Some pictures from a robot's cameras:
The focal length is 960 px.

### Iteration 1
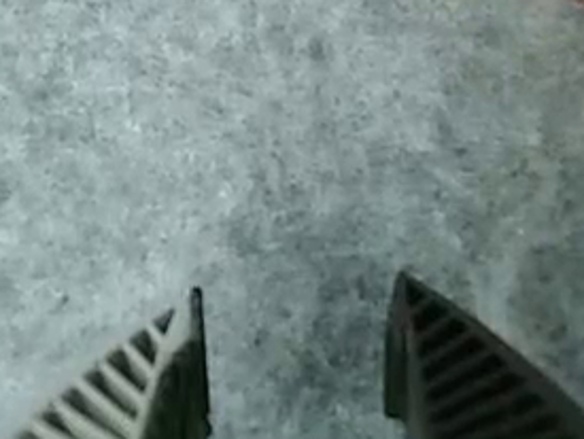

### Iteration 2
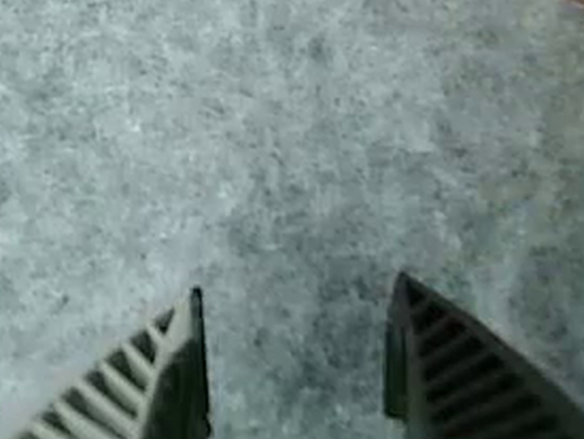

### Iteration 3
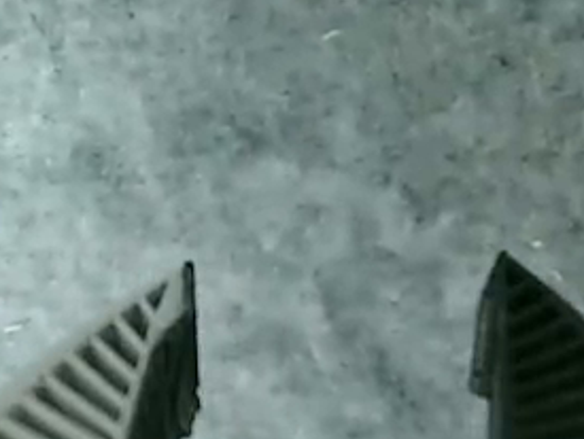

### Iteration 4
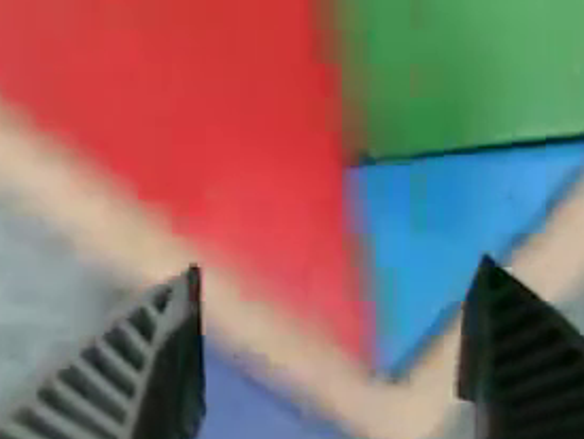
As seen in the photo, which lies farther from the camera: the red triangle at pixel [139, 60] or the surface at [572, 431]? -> the red triangle at pixel [139, 60]
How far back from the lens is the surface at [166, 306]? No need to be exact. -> 116 mm
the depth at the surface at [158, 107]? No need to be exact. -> 122 mm
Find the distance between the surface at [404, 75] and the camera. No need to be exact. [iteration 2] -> 148 mm
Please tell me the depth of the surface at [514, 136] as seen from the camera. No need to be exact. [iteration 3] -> 129 mm
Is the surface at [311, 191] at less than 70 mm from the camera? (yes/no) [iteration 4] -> no
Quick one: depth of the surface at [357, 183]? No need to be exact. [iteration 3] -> 130 mm
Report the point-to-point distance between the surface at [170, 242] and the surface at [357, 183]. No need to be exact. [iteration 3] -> 27 mm
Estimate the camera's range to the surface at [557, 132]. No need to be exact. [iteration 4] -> 122 mm
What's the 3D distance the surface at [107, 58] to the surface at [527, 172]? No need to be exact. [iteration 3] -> 58 mm
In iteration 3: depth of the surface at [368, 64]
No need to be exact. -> 126 mm
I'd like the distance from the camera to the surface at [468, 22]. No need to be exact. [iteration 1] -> 150 mm
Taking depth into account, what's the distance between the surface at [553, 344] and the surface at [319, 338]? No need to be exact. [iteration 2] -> 35 mm
